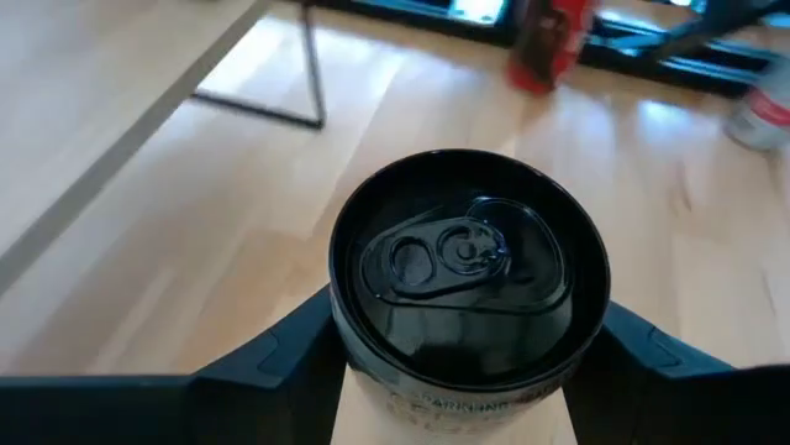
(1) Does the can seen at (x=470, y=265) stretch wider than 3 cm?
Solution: yep
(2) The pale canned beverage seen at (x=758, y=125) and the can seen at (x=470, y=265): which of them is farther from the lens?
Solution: the pale canned beverage
